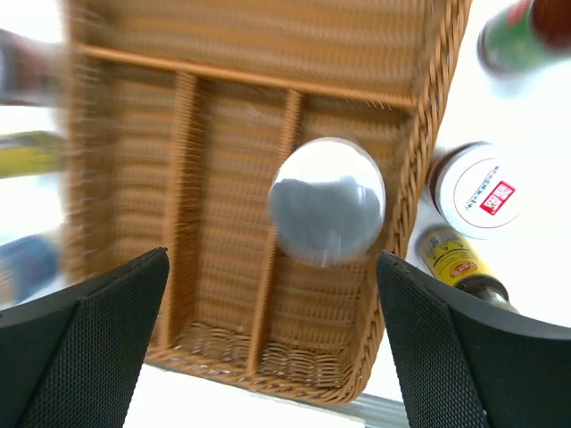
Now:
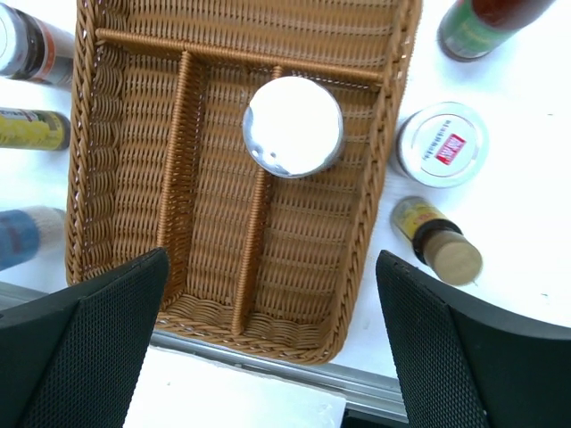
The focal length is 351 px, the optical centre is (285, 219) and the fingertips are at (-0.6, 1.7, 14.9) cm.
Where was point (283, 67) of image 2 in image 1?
[298, 92]
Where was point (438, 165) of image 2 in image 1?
[482, 215]
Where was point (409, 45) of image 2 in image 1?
[450, 67]
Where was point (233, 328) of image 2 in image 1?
[249, 365]
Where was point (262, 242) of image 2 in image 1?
[278, 273]
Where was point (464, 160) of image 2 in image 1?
[513, 210]
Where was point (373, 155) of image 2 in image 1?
[403, 192]
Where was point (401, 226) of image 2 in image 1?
[430, 265]
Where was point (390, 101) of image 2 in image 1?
[425, 131]
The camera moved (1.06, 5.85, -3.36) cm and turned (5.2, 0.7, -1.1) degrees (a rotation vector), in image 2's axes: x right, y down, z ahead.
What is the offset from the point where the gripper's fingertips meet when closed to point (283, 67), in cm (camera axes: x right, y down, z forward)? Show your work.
Same point in image 1: (298, 92)
Lens distortion: small
With the camera's turn undone = (298, 92) rotated by (-5.2, -0.7, 1.1) degrees = (295, 127)
Parallax in y = 127 - 67 = 60 px
Pixels from centre = 127 - 219 = -92 px
Depth = (focal length * move down - pixels from centre * move ahead) / parallax = (351 * 5.85 - (-92) * (-3.36)) / 60 = (2053.35 - 309.12) / 60 = 1744.23 / 60 = 29.1 cm
Right of the camera = (x - centre x) * depth / focal length = (283 - 285) * 29.1 / 351 = -0.2 cm
Down from the camera = (y - centre y) * depth / focal length = (67 - 219) * 29.1 / 351 = -12.6 cm
From the fingertips = (right, down, depth) - fingertips = (-0.2, -12.6, 29.1) - (-0.6, 1.7, 14.9) = (0.4, -14.3, 14.2) cm
Between the fingers? no
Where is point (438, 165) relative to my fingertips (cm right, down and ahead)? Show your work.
Same point in image 1: (482, 215)
Lens distortion: small
With the camera's turn undone = (482, 215) rotated by (-5.2, -0.7, 1.1) degrees = (477, 251)
Parallax in y = 251 - 165 = 86 px
Pixels from centre = 251 - 219 = 32 px
Depth = (focal length * move down - pixels from centre * move ahead) / parallax = (351 * 5.85 - 32 * (-3.36)) / 86 = (2053.35 - (-107.52)) / 86 = 2160.87 / 86 = 25.1 cm
Right of the camera = (x - centre x) * depth / focal length = (438 - 285) * 25.1 / 351 = 10.9 cm
Down from the camera = (y - centre y) * depth / focal length = (165 - 219) * 25.1 / 351 = -3.9 cm
From the fingertips = (right, down, depth) - fingertips = (10.9, -3.9, 25.1) - (-0.6, 1.7, 14.9) = (11.5, -5.6, 10.2) cm
Between the fingers? no
